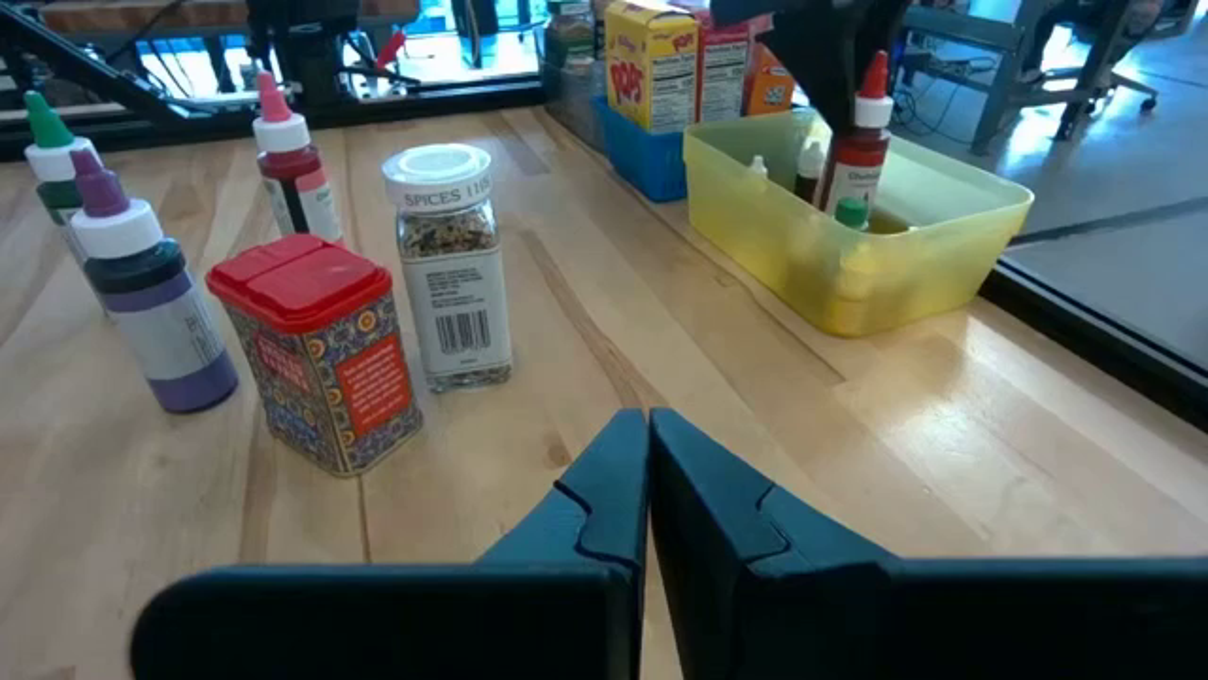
If this image had been mistakenly mirrored left-to-right, on which side of the spice jar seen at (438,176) would the violet-labelled dropper bottle seen at (136,271) appear, right or left?
Right
Starting at the spice jar in the picture, which direction, left or right, leads horizontally to the violet-labelled dropper bottle seen at (136,271)?
Left
Would the red-lidded paprika tin seen at (304,291) have to move rightward in the picture to reach its centre?
Yes
